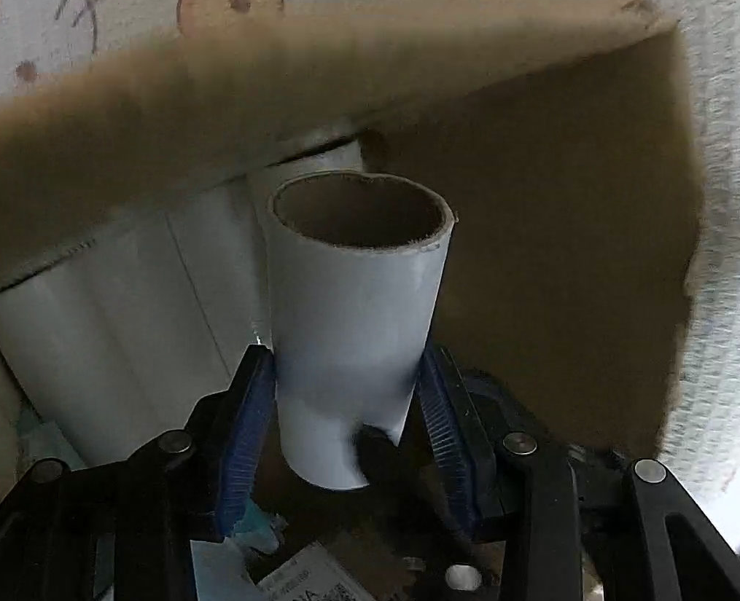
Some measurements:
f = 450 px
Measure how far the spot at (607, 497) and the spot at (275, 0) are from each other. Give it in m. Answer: Somewhere around 0.244m.
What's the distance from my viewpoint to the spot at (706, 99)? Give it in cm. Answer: Approximately 11.8cm.
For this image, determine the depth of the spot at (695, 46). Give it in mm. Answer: The spot at (695, 46) sits about 110mm away.
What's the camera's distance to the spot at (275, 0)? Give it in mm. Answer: I'd say 189mm.
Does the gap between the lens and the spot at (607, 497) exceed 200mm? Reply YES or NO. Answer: NO
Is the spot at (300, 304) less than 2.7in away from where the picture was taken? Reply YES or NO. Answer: NO
